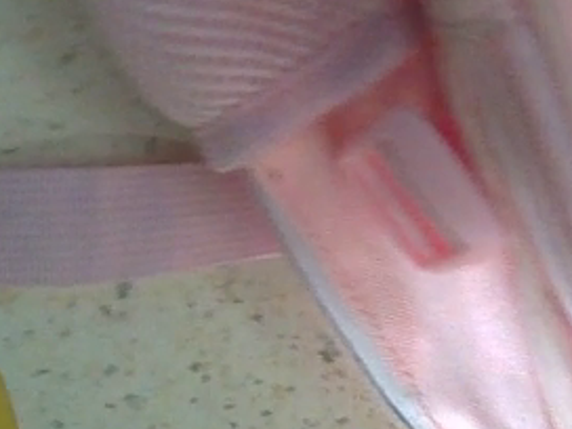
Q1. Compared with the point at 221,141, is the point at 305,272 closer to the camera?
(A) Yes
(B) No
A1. B

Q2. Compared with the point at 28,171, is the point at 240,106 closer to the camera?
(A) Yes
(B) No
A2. A

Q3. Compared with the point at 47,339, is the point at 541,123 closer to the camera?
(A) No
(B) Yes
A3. B

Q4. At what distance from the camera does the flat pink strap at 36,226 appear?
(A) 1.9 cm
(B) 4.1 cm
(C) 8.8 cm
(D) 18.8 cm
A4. D

